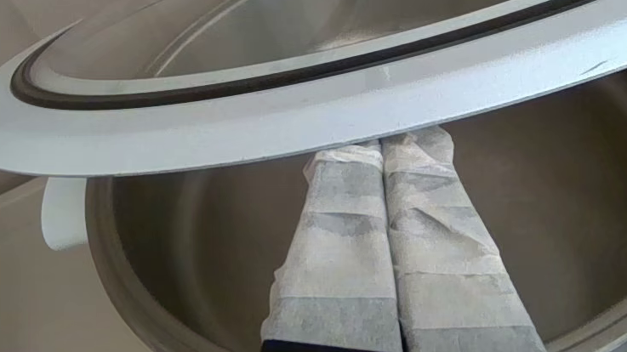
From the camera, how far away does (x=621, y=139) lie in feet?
0.99

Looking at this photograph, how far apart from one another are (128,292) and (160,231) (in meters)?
0.09

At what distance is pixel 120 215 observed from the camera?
28.5 centimetres

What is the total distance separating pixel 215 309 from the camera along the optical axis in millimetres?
319

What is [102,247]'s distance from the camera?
0.853 feet

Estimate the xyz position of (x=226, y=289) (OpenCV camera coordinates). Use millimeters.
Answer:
(-51, 66, 334)

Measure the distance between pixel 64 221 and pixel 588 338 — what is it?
0.877 feet

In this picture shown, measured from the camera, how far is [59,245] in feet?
1.05

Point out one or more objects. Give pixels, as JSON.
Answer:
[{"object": "lid", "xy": [378, 76]}]

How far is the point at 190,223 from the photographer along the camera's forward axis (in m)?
0.35

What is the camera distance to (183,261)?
1.079 ft

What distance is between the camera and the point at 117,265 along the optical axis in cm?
25.2

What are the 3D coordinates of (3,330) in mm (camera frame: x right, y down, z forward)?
(-218, 108, 403)
